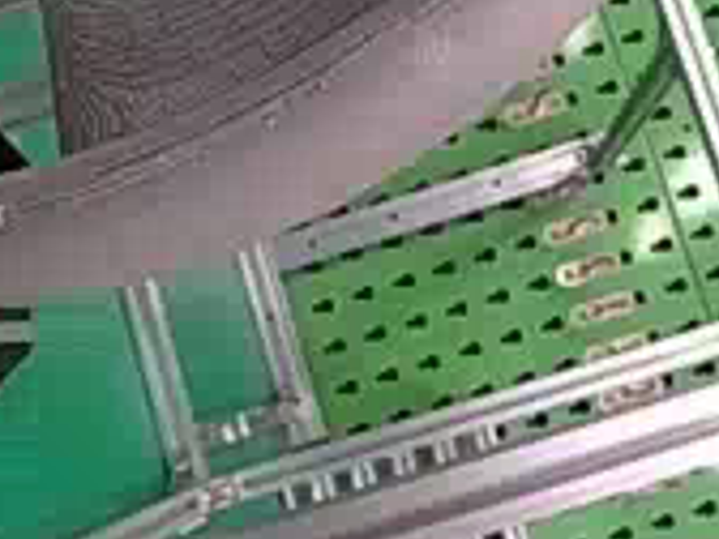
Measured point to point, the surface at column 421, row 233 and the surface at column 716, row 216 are 34.5 cm apart.
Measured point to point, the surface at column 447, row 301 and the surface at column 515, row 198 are 14.5 cm apart.
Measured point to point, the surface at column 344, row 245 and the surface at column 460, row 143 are 18.3 cm apart.
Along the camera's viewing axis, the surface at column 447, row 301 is 108.3 cm out.
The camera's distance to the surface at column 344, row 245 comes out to 109.7 cm.
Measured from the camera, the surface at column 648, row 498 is 104.3 cm away.
